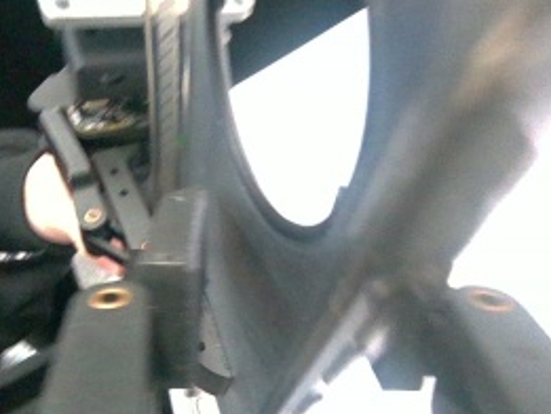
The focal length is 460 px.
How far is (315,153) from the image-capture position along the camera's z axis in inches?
14.87

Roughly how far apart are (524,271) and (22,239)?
0.266 m

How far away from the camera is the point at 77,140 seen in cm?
16.1

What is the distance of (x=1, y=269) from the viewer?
25.8 centimetres

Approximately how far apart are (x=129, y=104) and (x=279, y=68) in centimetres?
34.7

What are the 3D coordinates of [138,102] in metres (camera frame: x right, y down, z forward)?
(-0.053, -0.040, 0.171)

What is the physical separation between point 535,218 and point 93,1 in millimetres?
250

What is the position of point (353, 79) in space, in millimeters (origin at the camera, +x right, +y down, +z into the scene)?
(70, -117, 428)

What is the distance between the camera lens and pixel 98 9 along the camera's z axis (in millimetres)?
130

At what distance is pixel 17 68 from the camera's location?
796 millimetres

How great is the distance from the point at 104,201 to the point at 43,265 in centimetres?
13.8

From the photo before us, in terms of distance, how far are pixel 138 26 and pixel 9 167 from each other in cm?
12.7

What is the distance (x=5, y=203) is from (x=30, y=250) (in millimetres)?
33

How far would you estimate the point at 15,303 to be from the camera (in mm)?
271

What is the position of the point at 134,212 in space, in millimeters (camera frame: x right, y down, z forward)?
(-48, 2, 151)

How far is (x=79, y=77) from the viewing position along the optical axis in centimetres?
14.9

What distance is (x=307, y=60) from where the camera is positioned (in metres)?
0.481

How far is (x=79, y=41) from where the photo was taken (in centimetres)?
14.1
